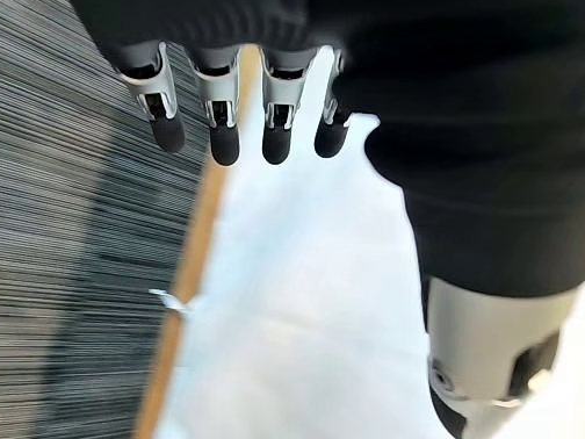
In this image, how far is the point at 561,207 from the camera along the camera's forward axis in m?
0.068

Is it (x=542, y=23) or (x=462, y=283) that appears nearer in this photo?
(x=542, y=23)

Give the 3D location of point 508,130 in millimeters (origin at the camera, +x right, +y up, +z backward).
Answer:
(36, 15, -63)

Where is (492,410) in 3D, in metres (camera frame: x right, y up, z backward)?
(0.072, -0.069, -0.131)

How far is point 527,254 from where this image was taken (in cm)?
7.6

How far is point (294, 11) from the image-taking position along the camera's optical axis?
78 mm

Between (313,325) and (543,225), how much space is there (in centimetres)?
43.4

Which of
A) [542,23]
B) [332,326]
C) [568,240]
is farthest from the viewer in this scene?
[332,326]

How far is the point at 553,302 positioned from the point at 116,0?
11.7 cm

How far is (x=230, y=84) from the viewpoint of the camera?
0.159 meters

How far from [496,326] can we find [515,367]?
33 mm

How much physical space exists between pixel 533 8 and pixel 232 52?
109 mm

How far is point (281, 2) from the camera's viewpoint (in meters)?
0.078

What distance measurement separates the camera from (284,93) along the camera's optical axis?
16.4cm

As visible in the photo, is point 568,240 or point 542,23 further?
point 568,240

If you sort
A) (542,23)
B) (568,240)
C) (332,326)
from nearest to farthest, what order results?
(542,23), (568,240), (332,326)

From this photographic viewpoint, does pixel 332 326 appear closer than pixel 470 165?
No

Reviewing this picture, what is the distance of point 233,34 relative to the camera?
0.079 m

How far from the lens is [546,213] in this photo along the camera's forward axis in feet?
0.227

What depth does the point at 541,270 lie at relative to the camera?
0.078 m

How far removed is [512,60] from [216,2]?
0.053 meters

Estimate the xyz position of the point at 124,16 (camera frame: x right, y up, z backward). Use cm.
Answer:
(-3.5, 4.3, -7.8)

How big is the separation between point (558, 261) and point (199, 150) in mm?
1114
